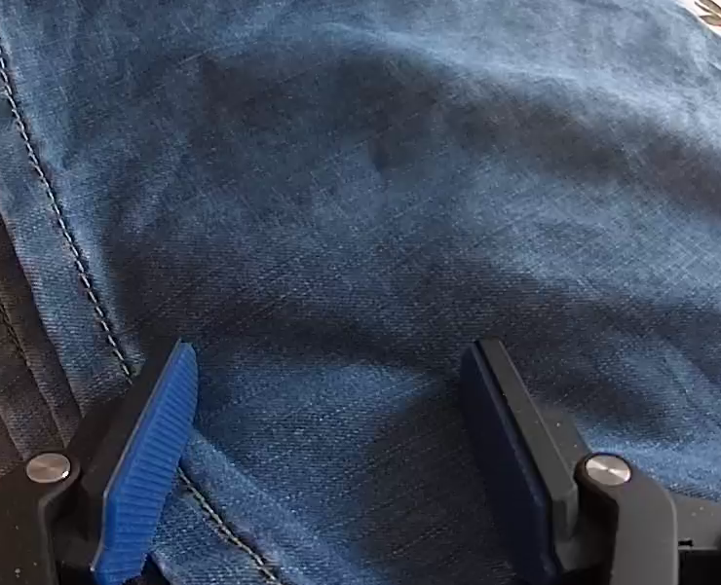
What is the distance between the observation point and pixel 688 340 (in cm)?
12.0

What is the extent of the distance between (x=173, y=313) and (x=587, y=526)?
0.080 metres

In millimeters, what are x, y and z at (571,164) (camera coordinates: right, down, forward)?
(50, -29, 133)

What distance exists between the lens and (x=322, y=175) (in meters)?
0.124

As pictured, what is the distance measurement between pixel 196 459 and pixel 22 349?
4.4 cm

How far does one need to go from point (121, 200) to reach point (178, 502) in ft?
0.205

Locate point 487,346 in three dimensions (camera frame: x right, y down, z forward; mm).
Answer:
(22, 10, 105)

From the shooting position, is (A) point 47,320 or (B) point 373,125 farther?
(B) point 373,125

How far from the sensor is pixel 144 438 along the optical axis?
0.274 ft

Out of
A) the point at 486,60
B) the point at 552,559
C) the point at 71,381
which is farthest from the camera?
the point at 486,60

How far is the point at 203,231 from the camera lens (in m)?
0.115

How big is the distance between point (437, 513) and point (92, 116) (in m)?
0.111

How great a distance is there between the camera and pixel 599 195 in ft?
0.431

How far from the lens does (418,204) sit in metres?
0.124

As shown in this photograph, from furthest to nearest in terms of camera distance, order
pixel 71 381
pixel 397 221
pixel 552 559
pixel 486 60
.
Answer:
pixel 486 60 → pixel 397 221 → pixel 71 381 → pixel 552 559

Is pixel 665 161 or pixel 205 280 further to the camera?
pixel 665 161

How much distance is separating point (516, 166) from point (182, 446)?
91mm

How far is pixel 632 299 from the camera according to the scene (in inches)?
4.74

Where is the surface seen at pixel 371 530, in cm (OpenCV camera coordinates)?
(0.2, 4.1, 9.7)

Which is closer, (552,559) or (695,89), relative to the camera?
(552,559)

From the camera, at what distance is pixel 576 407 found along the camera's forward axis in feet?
0.369

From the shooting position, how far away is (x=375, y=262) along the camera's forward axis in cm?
11.7

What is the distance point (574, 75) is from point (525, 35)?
2.0cm
